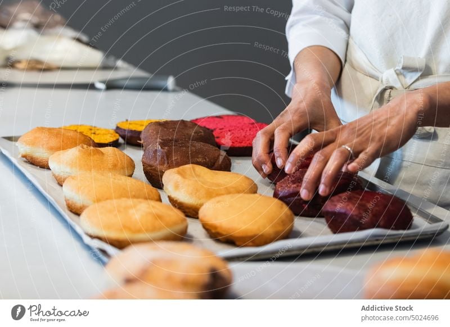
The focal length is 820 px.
**The dark red sponge cake seen at x=365, y=212 vs the red sponge cake seen at x=232, y=132: is the first one farther from the camera? Return a boolean.**
False

**What's the range from the camera to pixel x=210, y=261? [millimeters] Digits only.**
743

**depth from camera for the apron knot seen at x=399, y=77
[millimeters] Digits only.**
1072

**need distance the apron knot seen at x=399, y=77 to the dark red sponge cake seen at x=365, y=212
[millimeters] Digits only.**
309

**Could you check if pixel x=11, y=226 is closer to the camera than 1300 millimeters? Return a boolean.**
True

